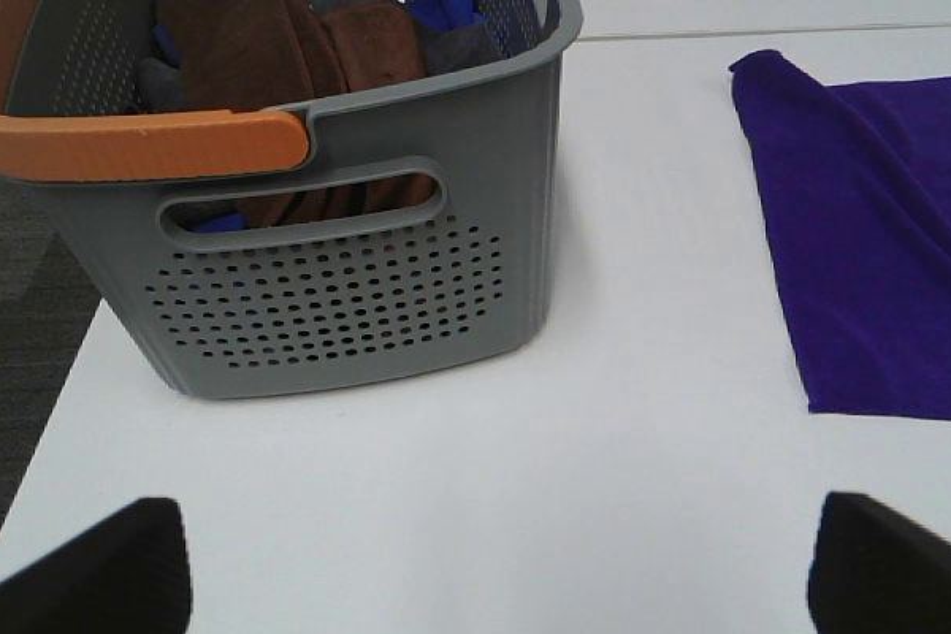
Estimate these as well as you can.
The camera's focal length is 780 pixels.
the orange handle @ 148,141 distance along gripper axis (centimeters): 21.5
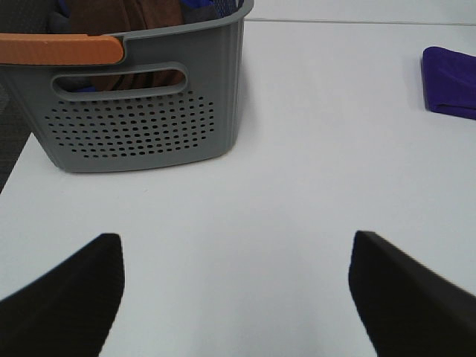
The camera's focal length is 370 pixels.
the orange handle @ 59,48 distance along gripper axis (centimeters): 21.2
